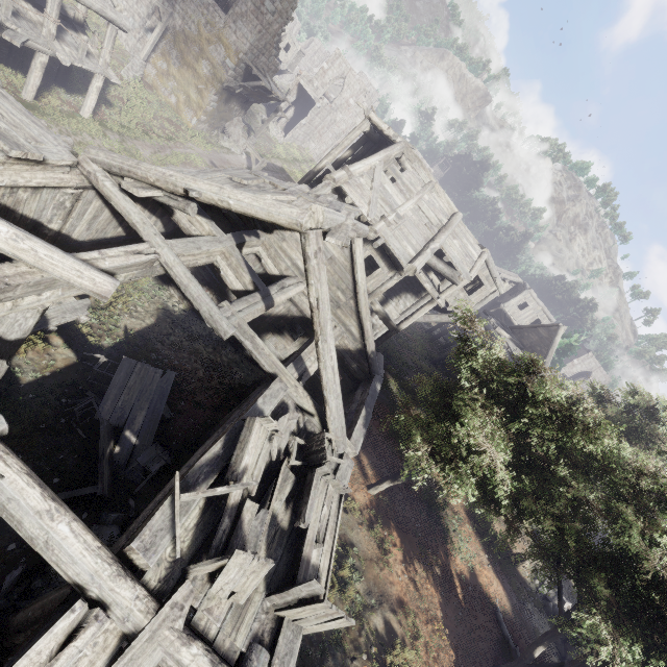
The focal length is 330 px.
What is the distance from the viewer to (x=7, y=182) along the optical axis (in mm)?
6148

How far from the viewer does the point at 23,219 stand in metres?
7.34

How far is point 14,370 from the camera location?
8117 millimetres

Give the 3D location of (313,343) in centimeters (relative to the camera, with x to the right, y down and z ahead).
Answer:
(-60, 29, 984)

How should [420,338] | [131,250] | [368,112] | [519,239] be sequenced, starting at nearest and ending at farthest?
[131,250] → [368,112] → [420,338] → [519,239]

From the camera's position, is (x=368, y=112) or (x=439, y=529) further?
(x=368, y=112)

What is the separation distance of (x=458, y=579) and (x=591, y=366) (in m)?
50.1

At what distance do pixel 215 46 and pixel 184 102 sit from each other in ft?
14.0

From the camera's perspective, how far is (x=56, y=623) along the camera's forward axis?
325 centimetres

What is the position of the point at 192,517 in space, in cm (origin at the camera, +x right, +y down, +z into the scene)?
(-203, 264, 479)

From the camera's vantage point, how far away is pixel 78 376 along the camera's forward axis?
29.7ft

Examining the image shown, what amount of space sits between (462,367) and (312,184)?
15.5 m

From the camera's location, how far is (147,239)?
7.29 meters

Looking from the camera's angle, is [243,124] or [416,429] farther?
[243,124]

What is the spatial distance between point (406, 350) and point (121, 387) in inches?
797

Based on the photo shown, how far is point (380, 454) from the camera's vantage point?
48.4 ft

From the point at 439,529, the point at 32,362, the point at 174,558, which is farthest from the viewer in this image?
the point at 439,529

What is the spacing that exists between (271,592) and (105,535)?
4248 millimetres

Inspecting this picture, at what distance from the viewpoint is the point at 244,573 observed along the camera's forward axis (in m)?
4.26

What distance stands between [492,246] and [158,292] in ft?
252

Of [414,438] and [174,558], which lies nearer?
[174,558]

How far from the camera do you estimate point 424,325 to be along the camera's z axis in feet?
118

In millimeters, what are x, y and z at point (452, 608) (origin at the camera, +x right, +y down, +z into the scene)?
(3880, 8929, 10844)
